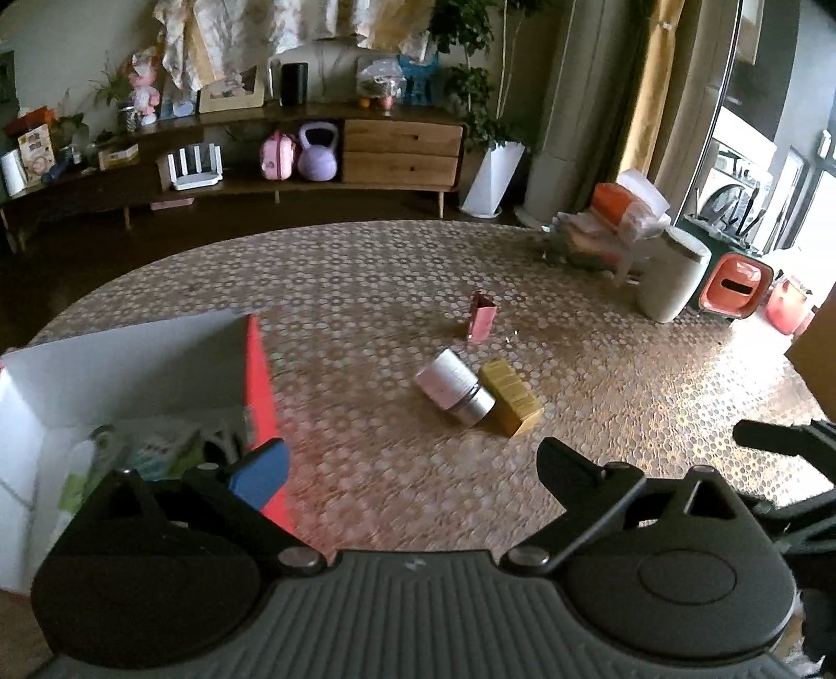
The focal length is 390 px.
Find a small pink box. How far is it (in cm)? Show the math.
Pixel: (483, 309)
Edge pixels: (479, 342), (485, 295)
Size in the image = √((485 - 479)² + (342 - 295)²) = 47 px
Real size ≈ 5.5 cm
Distance from the camera = focal length × real size / size in the image = 390 × 5.5 / 47 = 45.6 cm
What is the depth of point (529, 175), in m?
1.771
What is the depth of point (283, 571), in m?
0.056
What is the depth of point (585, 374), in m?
0.433
